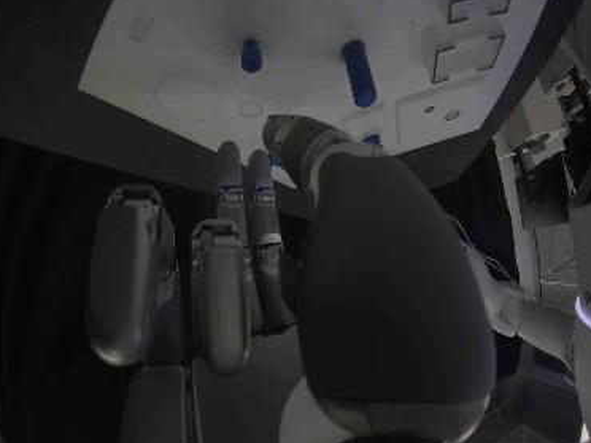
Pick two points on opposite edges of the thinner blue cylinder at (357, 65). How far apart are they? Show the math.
Actual size ≈ 4.0 cm
Edge pixels: (351, 42), (368, 107)
Size in the image = √((368 − 351)² + (107 − 42)²) = 67 px
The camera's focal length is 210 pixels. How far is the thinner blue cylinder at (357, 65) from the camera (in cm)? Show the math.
Distance from the camera = focal length × actual size / size in the image = 210 × 4.0 / 67 = 12.5 cm
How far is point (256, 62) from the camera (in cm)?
11.6
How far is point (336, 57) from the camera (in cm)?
14.2
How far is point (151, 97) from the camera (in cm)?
14.9
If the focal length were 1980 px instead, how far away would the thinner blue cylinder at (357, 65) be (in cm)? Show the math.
Distance from the camera = focal length × actual size / size in the image = 1980 × 4.0 / 67 = 118.2 cm
